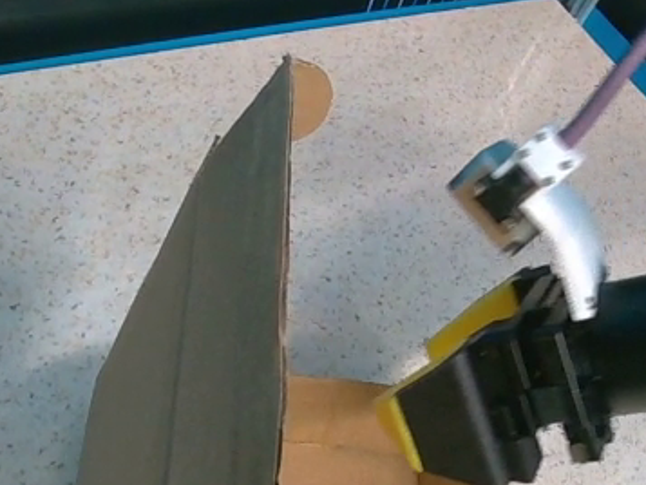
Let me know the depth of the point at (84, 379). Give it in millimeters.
Around 381 mm
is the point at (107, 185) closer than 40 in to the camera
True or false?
True
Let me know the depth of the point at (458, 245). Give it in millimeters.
Around 505 mm
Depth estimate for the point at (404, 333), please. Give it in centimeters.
Around 45 cm
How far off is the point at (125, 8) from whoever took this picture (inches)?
Around 21 in
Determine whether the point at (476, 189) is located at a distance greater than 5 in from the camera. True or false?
True
